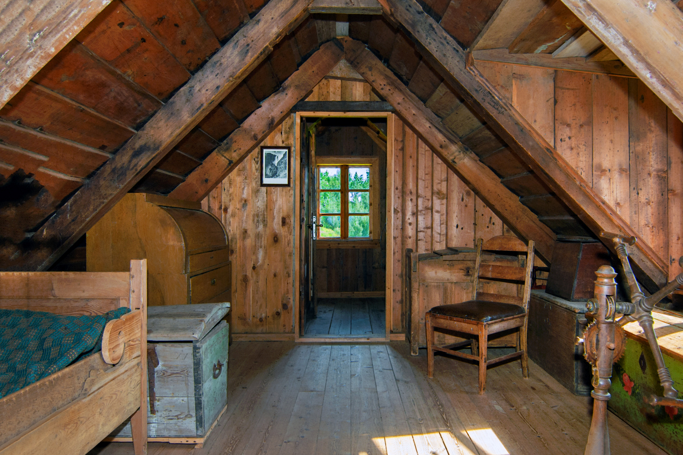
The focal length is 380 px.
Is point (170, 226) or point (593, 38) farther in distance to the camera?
point (170, 226)

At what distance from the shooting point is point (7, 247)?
197 centimetres

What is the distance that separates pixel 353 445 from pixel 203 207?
2.33 metres

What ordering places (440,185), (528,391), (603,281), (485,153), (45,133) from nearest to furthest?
(603,281)
(45,133)
(528,391)
(485,153)
(440,185)

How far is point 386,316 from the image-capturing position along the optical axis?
3326mm

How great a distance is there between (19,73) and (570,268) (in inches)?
114

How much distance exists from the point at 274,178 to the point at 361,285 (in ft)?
8.66

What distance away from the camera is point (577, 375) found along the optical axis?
87.6 inches

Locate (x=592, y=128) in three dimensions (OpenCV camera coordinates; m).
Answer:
(1.31, -0.52, 2.01)

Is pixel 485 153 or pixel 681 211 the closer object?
pixel 681 211

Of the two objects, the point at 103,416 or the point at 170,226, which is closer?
the point at 103,416

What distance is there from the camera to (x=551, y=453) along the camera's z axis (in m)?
1.65

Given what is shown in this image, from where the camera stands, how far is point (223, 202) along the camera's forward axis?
3.33 metres

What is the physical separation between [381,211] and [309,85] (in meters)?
2.67

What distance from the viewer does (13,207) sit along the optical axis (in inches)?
73.8

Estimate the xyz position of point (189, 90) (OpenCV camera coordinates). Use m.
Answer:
(-0.86, -0.78, 2.18)

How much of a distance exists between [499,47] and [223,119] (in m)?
1.90

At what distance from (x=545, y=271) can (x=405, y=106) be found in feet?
5.68

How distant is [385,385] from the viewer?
2387mm

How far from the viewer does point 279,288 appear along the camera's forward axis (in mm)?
3348

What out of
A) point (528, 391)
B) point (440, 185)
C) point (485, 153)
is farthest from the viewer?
point (440, 185)

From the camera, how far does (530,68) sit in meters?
2.03

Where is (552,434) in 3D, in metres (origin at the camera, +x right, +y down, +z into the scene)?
(0.99, 0.97, 1.81)
